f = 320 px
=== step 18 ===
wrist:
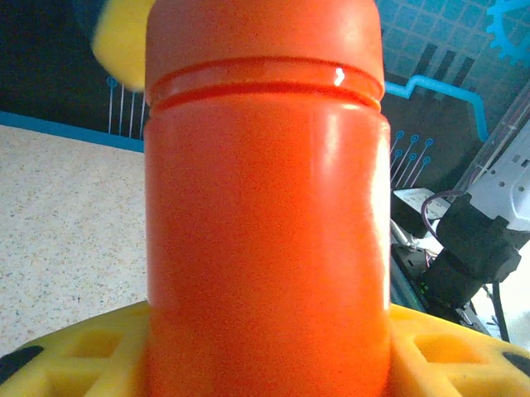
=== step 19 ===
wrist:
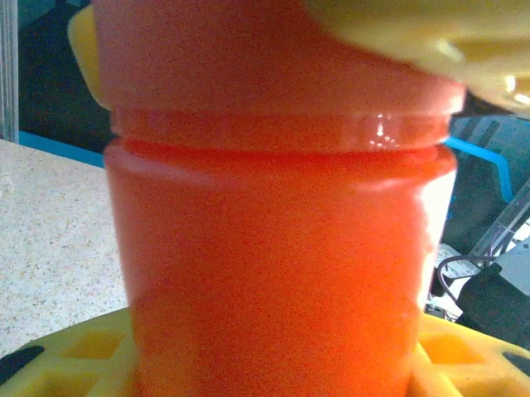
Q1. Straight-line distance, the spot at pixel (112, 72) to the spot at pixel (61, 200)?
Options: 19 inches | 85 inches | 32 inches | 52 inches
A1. 19 inches

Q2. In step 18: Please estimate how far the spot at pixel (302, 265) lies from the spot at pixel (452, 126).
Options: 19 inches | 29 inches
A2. 29 inches

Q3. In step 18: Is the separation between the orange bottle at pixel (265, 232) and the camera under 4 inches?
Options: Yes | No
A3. Yes

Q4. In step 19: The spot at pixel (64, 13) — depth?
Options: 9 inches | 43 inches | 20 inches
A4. 20 inches

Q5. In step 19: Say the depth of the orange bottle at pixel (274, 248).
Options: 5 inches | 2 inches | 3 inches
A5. 2 inches

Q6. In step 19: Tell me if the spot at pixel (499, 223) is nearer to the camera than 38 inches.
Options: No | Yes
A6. Yes

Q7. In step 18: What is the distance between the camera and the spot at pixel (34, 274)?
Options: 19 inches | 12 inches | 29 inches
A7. 12 inches

